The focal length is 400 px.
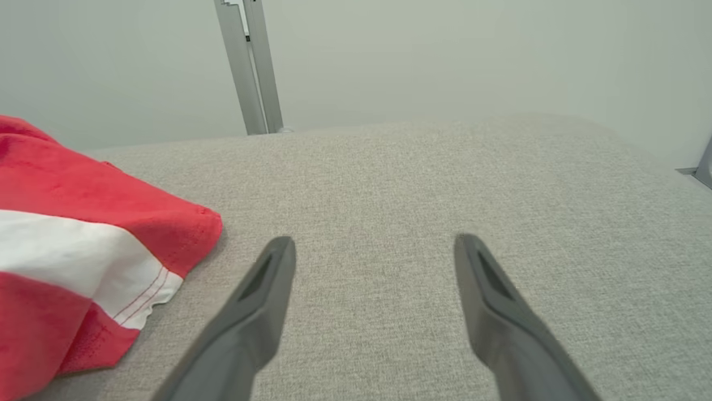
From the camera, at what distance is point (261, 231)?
28.5cm

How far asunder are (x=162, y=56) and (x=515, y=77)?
2.155 feet

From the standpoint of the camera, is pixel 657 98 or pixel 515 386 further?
pixel 657 98

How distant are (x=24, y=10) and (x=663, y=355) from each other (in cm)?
93.0

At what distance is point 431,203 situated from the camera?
309 mm

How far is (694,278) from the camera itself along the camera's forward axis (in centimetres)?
23.9

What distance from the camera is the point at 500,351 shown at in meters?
0.07

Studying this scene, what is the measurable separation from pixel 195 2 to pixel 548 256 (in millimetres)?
678

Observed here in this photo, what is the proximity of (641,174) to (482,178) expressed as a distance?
0.489ft

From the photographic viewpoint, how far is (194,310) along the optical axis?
22.9cm

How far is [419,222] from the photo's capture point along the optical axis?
0.949 ft

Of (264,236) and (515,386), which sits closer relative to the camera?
(515,386)

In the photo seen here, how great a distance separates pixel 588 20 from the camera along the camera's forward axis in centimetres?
73.2

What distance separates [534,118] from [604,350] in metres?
0.33

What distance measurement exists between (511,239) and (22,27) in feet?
2.76

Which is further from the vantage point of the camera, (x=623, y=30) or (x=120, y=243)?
(x=623, y=30)

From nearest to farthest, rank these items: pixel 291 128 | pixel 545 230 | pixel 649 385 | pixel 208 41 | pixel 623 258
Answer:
pixel 649 385
pixel 623 258
pixel 545 230
pixel 208 41
pixel 291 128

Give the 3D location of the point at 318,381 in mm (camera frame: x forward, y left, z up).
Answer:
(192, 18, -88)

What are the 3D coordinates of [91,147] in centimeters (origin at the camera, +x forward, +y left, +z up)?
(78.4, 52.2, 10.5)

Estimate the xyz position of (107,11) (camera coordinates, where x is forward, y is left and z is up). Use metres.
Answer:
(0.665, 0.414, 0.314)

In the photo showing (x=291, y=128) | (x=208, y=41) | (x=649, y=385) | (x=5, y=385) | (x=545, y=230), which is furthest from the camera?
(x=291, y=128)

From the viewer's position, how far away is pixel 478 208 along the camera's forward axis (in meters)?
0.30

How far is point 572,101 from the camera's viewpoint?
0.81m
